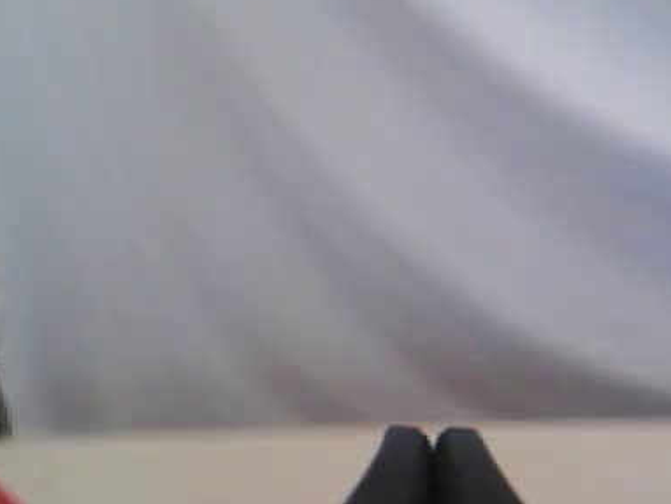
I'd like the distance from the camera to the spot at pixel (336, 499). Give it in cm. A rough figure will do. 60cm.
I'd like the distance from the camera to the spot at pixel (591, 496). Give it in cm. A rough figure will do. 56cm.
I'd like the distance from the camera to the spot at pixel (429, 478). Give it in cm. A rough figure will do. 10cm.
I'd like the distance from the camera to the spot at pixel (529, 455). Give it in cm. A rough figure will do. 62cm.
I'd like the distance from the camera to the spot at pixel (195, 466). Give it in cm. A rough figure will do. 67cm.
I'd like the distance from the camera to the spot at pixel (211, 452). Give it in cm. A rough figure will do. 69cm.
